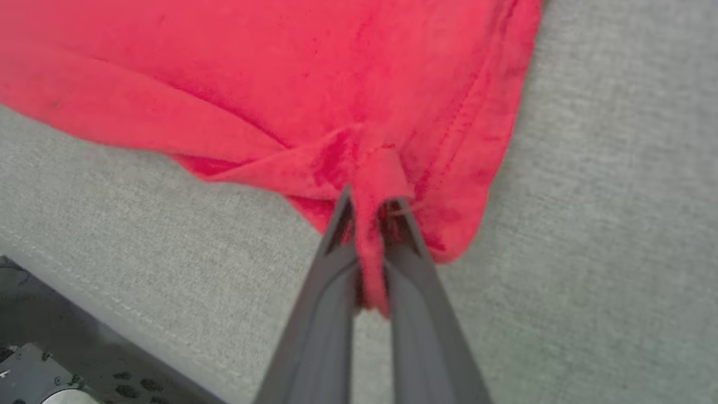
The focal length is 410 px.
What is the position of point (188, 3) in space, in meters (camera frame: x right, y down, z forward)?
(-0.075, -0.087, 0.173)

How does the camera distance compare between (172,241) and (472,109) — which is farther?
(172,241)

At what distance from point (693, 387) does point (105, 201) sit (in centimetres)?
22.8

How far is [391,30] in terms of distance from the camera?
0.144 meters

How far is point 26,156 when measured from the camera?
7.83 inches

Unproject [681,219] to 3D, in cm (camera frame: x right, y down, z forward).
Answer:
(10.1, 0.6, 12.5)

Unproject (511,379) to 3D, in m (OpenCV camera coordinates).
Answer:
(0.048, 0.056, 0.132)

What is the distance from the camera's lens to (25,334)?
1.408 feet

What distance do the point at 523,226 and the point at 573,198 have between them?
1.9cm

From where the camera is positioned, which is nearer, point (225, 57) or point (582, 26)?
point (582, 26)

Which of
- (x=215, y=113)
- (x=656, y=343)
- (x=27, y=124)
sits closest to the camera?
(x=656, y=343)

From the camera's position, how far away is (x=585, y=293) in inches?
5.09

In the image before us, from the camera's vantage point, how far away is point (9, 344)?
0.428 meters

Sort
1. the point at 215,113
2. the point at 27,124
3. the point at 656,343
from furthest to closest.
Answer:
the point at 27,124
the point at 215,113
the point at 656,343

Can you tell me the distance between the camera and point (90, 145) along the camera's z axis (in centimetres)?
18.7

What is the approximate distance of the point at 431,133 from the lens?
0.435 ft

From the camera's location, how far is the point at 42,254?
7.60 inches

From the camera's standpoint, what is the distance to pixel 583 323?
0.129 metres

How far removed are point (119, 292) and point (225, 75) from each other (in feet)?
0.341

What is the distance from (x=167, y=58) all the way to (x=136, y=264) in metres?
0.089

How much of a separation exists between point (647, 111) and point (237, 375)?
0.173m

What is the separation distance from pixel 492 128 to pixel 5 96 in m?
0.221

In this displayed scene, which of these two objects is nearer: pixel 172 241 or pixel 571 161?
pixel 571 161
